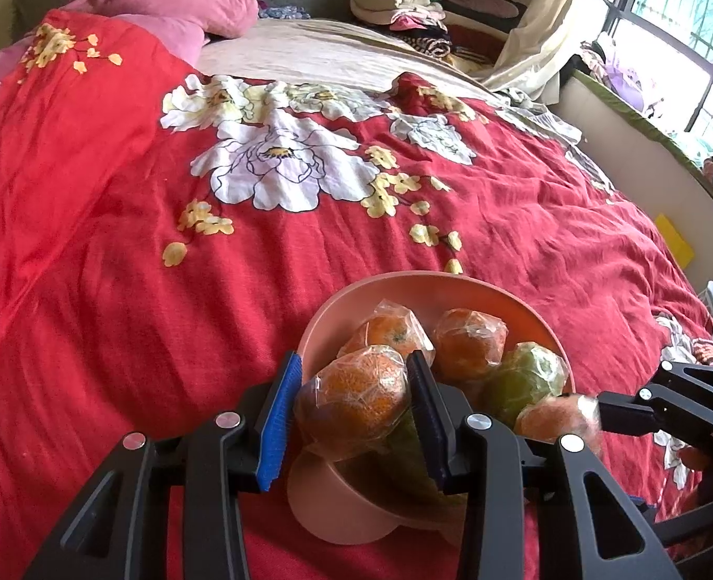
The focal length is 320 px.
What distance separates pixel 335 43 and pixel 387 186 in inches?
31.67

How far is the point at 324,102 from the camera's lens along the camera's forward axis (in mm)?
329

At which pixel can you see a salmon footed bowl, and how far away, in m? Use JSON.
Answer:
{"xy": [404, 284], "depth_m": 0.174}

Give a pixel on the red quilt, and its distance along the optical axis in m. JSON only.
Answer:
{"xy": [91, 263], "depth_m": 0.146}

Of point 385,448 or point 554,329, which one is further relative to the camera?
point 554,329

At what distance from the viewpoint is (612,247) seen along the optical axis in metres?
0.263

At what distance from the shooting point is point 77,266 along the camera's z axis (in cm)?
14.3

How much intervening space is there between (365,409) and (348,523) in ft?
0.180

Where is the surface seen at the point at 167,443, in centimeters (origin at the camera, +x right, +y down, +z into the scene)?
(-5.2, 4.3, 7.1)

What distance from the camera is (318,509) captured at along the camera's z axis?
0.102 meters

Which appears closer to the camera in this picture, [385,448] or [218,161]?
[385,448]

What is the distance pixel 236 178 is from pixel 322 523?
0.219 meters

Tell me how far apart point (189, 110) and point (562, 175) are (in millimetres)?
504

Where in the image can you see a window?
(691,27)

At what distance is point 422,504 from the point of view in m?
0.110

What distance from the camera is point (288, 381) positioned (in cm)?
10.3

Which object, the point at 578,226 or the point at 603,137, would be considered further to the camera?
the point at 603,137

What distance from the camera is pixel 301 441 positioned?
12.1 centimetres

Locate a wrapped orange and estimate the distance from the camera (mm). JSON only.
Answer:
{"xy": [353, 399], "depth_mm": 94}

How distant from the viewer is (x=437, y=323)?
165 mm

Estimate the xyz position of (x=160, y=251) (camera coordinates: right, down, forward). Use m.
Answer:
(-0.115, -0.022, 0.162)
